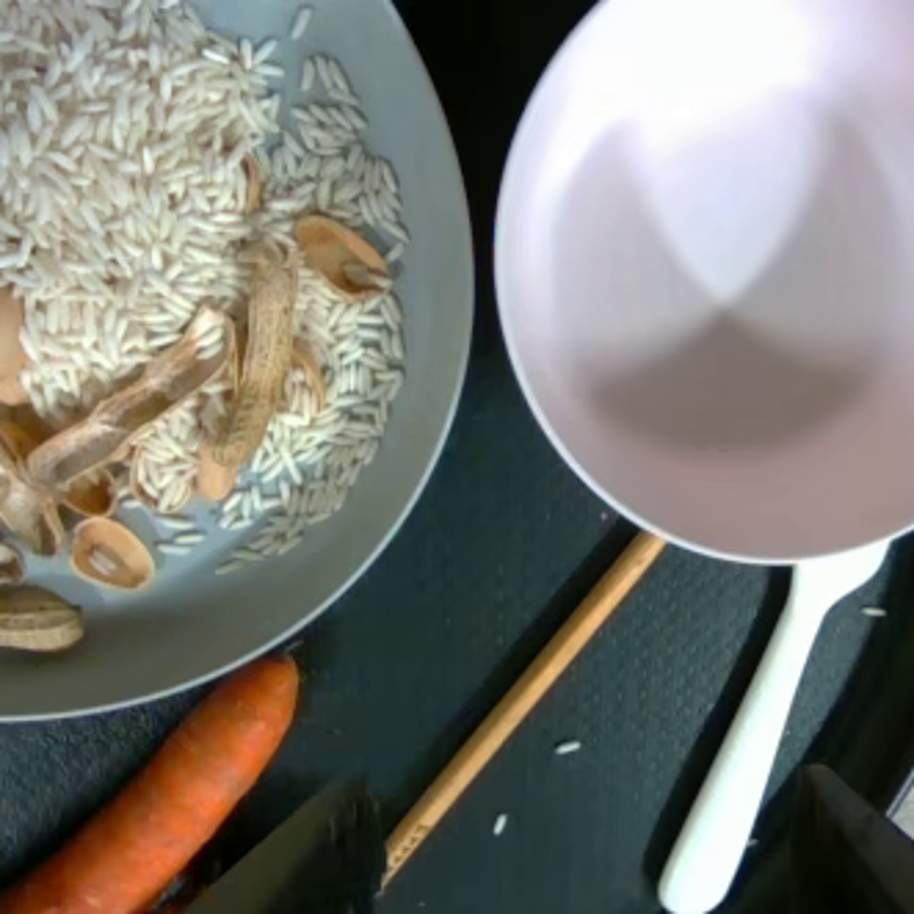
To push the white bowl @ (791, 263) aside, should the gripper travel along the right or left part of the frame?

right

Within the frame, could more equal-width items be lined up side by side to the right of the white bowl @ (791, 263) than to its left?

no

